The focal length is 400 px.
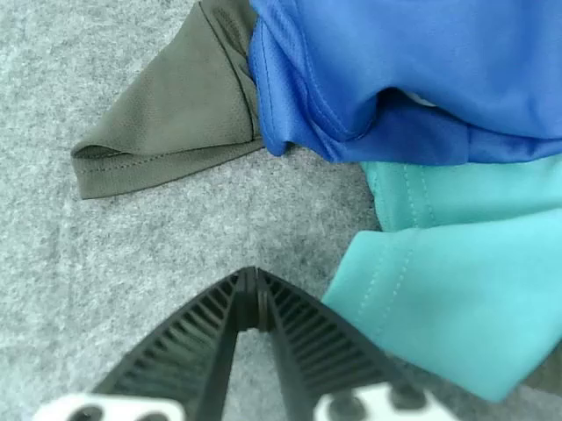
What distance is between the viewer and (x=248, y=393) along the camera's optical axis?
141 mm

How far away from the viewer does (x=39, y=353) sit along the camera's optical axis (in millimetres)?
148

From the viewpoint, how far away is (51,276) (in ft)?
0.516

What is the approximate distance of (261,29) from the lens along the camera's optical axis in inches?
6.34

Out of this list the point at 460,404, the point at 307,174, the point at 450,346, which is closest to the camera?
the point at 450,346

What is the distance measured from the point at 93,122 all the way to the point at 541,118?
175mm

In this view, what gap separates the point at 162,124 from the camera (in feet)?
0.578

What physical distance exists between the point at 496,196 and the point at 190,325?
0.107 meters

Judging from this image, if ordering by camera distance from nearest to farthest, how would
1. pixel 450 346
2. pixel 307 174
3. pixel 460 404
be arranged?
1. pixel 450 346
2. pixel 460 404
3. pixel 307 174

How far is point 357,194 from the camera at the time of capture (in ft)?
0.536

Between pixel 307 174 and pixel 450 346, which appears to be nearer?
pixel 450 346

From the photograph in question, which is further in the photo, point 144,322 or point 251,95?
point 251,95

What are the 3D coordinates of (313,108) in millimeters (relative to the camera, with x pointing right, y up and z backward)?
(12, 38, -145)

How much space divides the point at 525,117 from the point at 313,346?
0.099 meters

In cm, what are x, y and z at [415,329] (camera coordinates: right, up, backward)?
(4.0, -3.5, -11.8)

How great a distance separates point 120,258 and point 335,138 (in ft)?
0.315

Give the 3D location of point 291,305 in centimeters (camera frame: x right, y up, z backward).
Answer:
(0.4, -2.7, -11.3)

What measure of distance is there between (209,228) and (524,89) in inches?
4.76

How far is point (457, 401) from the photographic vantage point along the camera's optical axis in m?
0.138

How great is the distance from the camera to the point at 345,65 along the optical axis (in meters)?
0.122

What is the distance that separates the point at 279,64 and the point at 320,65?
1.03 inches

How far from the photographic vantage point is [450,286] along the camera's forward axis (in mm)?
114

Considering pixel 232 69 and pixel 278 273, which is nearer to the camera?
pixel 278 273
